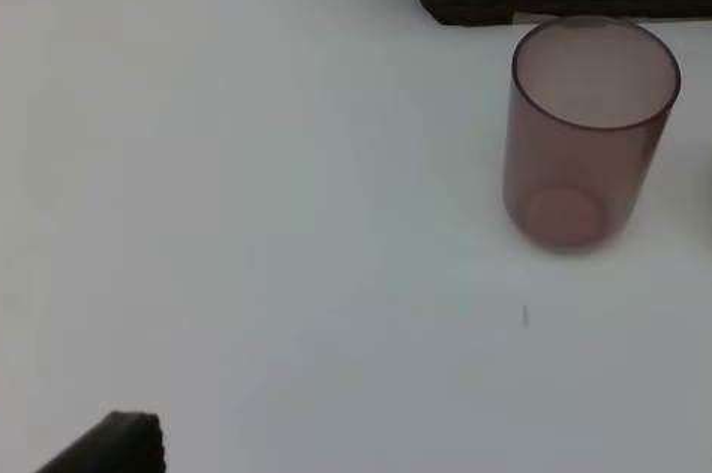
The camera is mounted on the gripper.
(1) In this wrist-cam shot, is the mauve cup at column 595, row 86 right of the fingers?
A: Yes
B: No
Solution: A: Yes
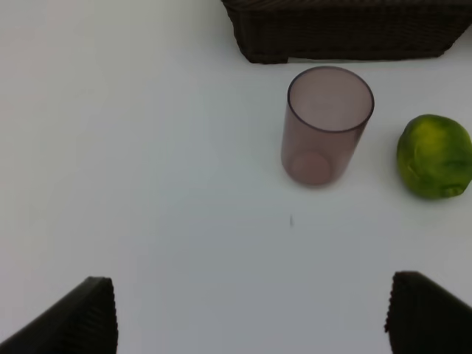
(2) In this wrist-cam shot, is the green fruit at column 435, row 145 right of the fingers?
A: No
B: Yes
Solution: B: Yes
